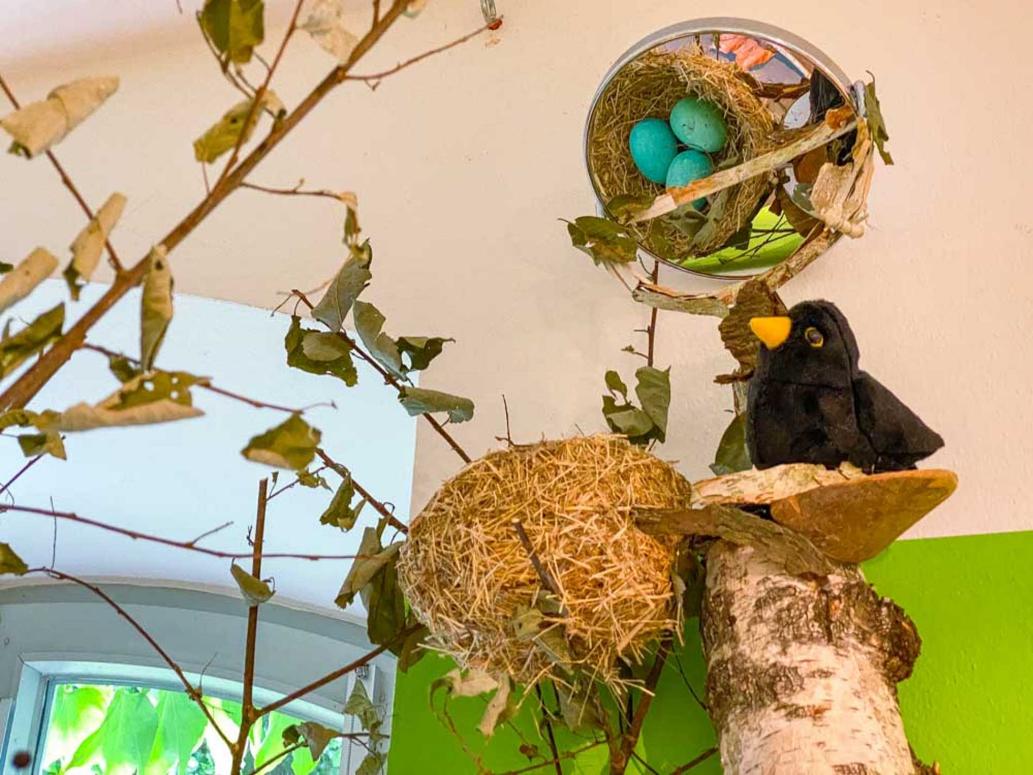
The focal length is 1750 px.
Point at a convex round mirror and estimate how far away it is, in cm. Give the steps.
Location: (717, 132)
Endpoints: (616, 219), (825, 56)
Span in pixels = √((825 − 616)² + (219 − 56)²) = 265 px
Actual span ≈ 19.5 cm
Depth = focal length × actual span ÷ span in pixels = 1750 × 19.5 ÷ 265 = 128.8 cm
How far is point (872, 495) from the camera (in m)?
1.006
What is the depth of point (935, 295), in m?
1.261
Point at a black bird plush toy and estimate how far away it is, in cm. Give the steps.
Location: (825, 400)
Endpoints: (750, 326), (913, 466)
Span in pixels = √((913 − 750)² + (466 − 326)²) = 215 px
Actual span ≈ 12.8 cm
Depth = focal length × actual span ÷ span in pixels = 1750 × 12.8 ÷ 215 = 104.2 cm
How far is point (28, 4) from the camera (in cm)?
165.6
